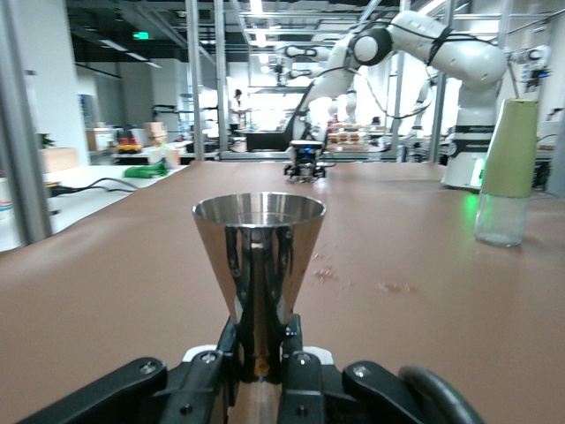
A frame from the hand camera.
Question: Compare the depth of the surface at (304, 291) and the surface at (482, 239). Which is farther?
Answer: The surface at (482, 239).

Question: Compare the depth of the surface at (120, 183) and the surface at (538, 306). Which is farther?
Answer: The surface at (120, 183).

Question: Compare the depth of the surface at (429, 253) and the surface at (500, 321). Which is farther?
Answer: The surface at (429, 253).

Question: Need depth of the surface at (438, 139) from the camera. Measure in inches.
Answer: Roughly 66.1 in.

